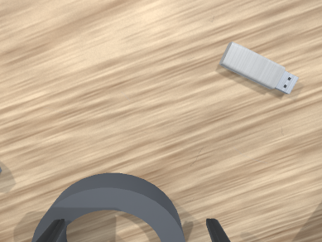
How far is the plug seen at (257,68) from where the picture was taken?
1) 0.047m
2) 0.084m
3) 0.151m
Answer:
3)
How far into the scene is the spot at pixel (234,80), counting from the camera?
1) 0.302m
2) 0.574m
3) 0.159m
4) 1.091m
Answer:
3)
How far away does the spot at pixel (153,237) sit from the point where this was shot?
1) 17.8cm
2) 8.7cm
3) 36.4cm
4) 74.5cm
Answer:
1)
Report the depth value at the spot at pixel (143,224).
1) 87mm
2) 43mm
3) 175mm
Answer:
3)
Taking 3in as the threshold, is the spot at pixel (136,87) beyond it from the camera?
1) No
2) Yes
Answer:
2)
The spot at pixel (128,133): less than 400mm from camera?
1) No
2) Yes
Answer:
2)
